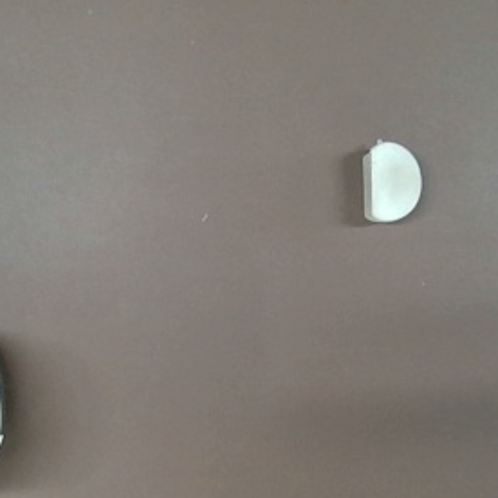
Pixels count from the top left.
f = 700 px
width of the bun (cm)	4.8
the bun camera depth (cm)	56.4
